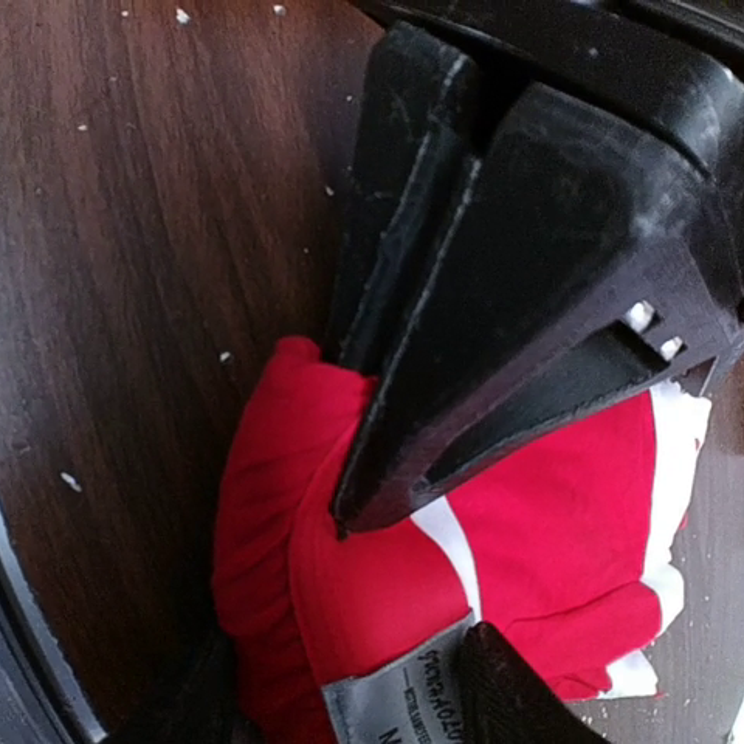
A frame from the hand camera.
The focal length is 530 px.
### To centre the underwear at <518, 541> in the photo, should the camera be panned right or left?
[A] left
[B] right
[B]

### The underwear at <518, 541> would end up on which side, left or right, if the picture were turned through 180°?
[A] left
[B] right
[A]

